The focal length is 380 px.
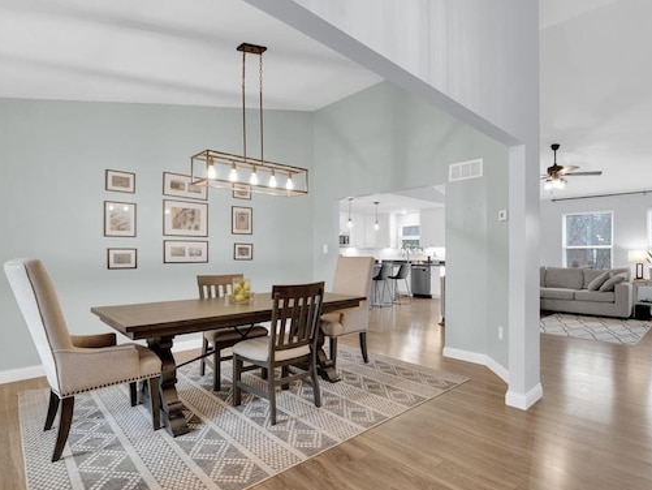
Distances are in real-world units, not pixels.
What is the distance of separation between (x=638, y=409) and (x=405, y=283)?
7344mm

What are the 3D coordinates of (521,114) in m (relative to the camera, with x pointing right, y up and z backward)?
(1.42, 0.94, -2.72)

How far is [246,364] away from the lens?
12.5ft

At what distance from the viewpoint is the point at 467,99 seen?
85.8 inches

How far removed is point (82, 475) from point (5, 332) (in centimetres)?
224

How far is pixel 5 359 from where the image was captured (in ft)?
11.7

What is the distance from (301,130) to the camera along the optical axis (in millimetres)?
5579

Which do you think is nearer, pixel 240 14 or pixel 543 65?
pixel 240 14

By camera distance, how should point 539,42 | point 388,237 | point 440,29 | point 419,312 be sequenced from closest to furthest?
point 440,29 < point 539,42 < point 419,312 < point 388,237

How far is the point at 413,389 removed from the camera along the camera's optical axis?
3166 mm

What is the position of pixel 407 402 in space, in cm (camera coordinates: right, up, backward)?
(64, -121, -289)

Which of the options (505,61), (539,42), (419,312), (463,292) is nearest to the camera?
(505,61)

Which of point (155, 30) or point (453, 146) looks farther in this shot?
point (453, 146)

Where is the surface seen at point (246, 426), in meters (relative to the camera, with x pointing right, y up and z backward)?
(-0.52, -1.20, -2.53)

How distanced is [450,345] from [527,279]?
5.32 feet

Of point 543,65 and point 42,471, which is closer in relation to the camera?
point 42,471

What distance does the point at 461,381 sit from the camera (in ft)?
10.9

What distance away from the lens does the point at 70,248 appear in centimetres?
388

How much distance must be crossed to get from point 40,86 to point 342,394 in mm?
3662

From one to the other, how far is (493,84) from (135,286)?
388 centimetres

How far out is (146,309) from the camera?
9.65 ft

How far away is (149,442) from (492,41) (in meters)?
3.30

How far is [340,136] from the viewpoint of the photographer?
5342 millimetres
